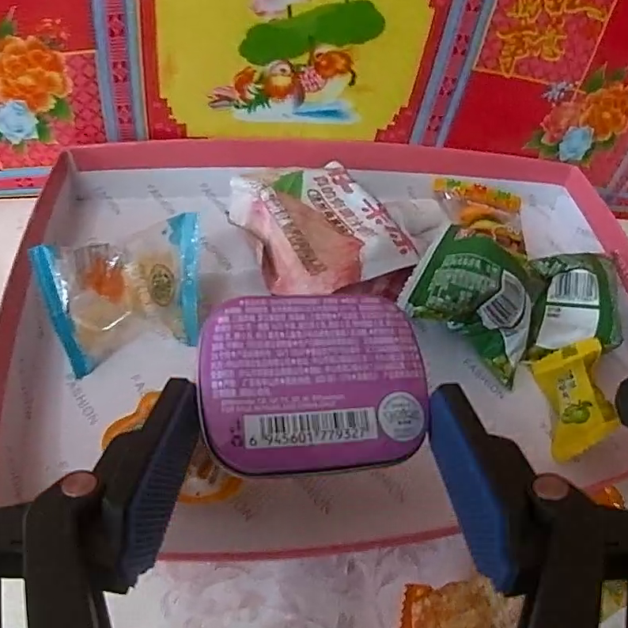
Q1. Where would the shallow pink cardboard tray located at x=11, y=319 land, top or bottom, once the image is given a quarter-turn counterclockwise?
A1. Bottom.

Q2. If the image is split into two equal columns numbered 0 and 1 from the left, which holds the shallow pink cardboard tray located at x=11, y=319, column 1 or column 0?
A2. Column 0.

